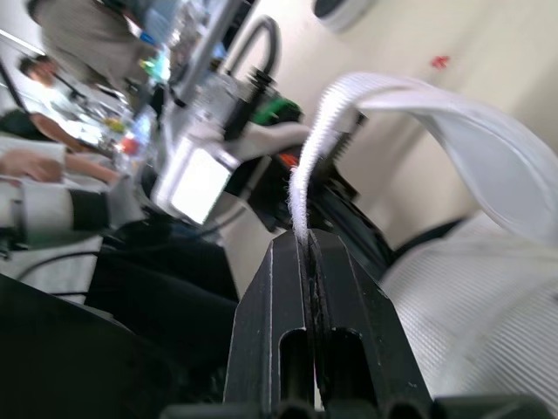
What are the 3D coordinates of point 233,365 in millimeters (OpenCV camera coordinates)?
(-9, 27, 60)

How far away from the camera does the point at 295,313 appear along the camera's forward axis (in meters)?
0.06

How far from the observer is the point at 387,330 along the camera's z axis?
2.43 inches

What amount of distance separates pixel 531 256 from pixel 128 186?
33.6 centimetres

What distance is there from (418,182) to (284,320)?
0.550 feet

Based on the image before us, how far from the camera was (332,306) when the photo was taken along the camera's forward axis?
6.5cm

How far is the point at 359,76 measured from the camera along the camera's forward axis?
0.262 ft

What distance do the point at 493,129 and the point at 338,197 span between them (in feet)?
0.34

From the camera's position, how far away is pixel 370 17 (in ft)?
1.05

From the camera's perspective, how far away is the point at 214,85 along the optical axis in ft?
0.74

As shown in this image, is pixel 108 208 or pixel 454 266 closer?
pixel 454 266

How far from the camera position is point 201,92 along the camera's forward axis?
0.771 feet

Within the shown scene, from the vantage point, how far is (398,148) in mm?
228

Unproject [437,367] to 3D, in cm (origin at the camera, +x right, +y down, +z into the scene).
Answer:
(5.3, 5.3, 11.6)

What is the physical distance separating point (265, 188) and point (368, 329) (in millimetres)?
138

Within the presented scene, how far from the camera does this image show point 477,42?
206 mm

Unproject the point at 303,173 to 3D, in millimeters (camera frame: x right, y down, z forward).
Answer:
(5, -10, 84)

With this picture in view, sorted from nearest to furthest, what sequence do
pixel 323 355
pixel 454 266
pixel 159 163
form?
pixel 323 355
pixel 454 266
pixel 159 163

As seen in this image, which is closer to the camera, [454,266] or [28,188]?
[454,266]

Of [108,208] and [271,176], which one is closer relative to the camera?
[271,176]

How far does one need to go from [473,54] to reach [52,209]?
0.37 meters

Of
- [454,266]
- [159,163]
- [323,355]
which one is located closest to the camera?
[323,355]

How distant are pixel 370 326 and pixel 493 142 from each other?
62mm
